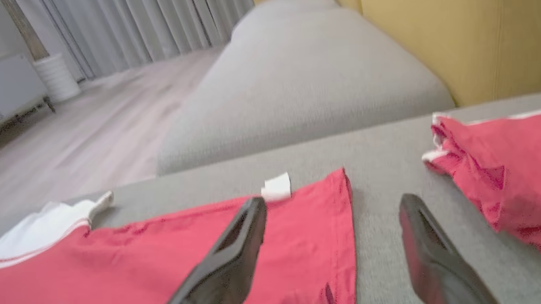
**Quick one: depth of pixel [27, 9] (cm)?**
About 335.6 cm.

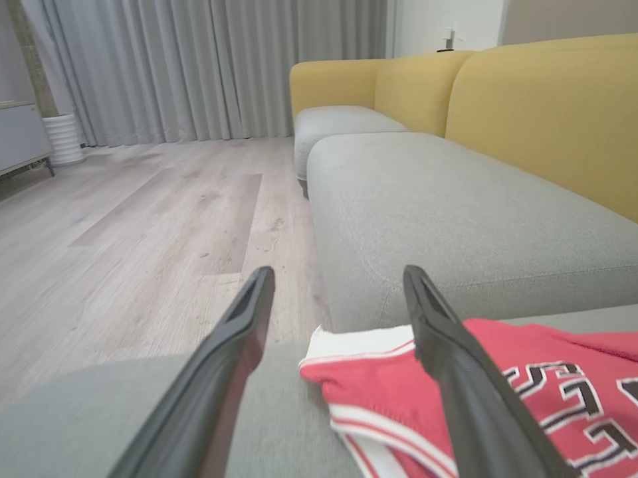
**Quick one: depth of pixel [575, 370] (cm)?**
About 21.2 cm.

